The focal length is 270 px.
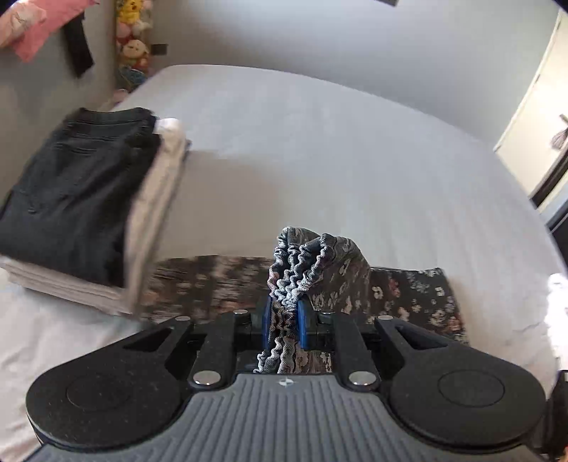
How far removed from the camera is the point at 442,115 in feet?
5.511

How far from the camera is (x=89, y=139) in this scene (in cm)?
30.2

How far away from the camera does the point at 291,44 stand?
56.01 inches

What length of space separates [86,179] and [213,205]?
227 mm

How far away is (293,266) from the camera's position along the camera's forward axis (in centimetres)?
13.9

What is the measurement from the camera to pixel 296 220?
460mm

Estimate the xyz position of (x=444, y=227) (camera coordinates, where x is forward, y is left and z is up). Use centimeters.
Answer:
(54.3, -37.3, 2.1)

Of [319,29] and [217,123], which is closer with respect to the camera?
[217,123]

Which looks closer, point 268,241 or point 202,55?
point 268,241

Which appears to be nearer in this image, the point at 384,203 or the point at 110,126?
the point at 110,126

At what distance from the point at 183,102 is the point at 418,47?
5.441 feet

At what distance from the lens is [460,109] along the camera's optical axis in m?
1.604

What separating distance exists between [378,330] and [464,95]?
2.278m

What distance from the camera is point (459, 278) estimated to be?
461 mm

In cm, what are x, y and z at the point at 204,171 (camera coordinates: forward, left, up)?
(49.0, 16.0, 12.7)

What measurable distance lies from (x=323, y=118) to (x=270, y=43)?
119.4 centimetres

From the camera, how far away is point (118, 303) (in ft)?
0.829

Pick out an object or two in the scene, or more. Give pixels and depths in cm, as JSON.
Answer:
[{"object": "trousers", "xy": [408, 295], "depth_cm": 40.1}]
